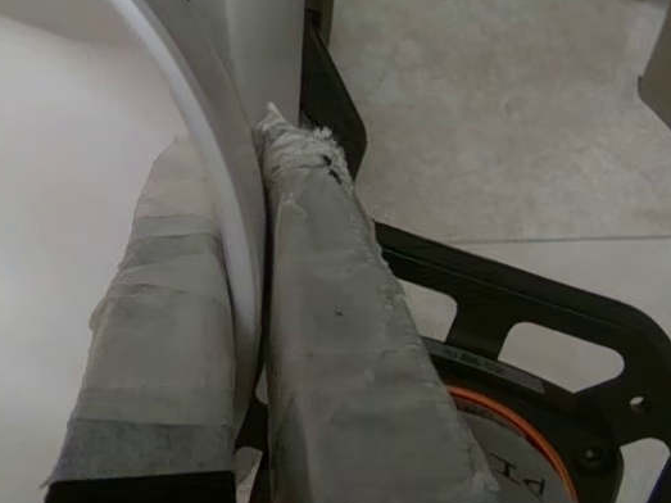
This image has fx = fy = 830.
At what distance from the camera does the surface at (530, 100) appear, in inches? 33.3in
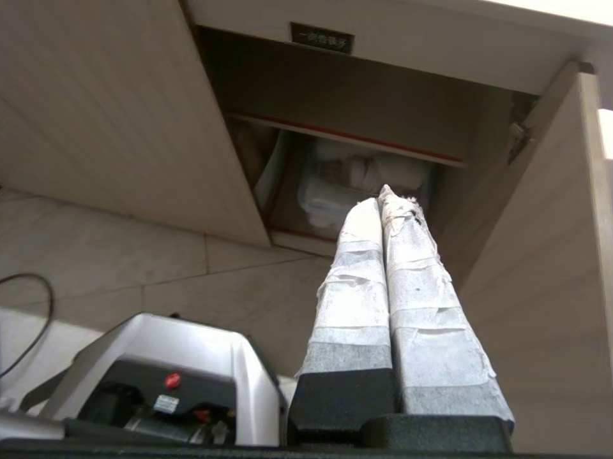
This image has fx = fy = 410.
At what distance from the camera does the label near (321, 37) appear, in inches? 16.9in
